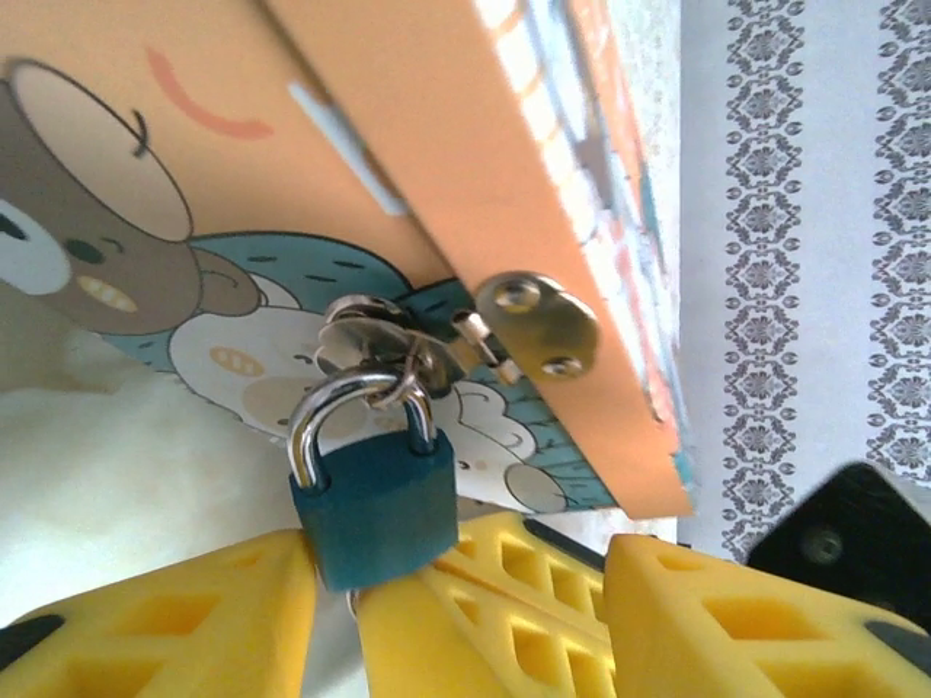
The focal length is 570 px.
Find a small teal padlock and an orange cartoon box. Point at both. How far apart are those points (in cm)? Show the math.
Small teal padlock: at (373, 500), depth ~ 8.3 cm
Orange cartoon box: at (224, 166), depth ~ 6.3 cm
Gap in the image plane ~ 4.4 cm
Depth gap = 8.3 - 6.3 = 2.0 cm
Straight-line distance = sqrt(gap in the image plane**2 + depth gap**2) = sqrt(4.4**2 + 2.0**2) = 4.8 cm
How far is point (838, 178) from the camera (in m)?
0.57
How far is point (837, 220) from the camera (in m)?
0.57
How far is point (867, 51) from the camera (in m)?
0.55
